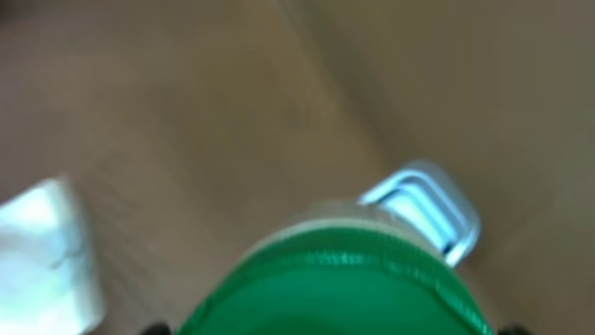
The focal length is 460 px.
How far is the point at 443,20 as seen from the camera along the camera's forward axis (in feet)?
1.34

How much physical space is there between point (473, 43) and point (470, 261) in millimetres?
207

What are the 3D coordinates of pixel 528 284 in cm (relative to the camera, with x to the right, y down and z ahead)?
(21.2, 10.7, 39.9)

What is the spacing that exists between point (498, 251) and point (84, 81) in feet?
1.48

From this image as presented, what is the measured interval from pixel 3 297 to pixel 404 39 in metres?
0.40

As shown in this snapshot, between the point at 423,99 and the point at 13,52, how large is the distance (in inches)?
16.80

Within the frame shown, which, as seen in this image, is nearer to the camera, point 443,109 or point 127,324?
point 127,324

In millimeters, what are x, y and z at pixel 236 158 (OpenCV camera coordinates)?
(-59, -8, 473)

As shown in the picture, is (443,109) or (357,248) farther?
(443,109)

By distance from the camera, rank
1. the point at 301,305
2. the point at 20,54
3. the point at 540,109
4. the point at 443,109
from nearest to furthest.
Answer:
1. the point at 301,305
2. the point at 540,109
3. the point at 443,109
4. the point at 20,54

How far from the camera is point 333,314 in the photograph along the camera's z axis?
0.07m

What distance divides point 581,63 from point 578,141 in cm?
5.6

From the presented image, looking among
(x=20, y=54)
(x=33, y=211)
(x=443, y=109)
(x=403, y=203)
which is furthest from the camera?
(x=20, y=54)

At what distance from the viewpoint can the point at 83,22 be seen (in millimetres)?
553

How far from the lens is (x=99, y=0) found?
1.892 ft

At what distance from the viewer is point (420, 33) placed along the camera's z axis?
44.5cm

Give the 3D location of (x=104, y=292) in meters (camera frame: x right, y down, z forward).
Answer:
(-0.153, 0.101, 0.387)

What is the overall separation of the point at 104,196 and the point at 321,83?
0.26 meters

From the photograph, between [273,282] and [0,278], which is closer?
[273,282]

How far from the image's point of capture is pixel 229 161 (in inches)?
18.54

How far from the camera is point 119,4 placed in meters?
0.58

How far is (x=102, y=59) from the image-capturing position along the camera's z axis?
0.53m

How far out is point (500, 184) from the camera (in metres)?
0.40
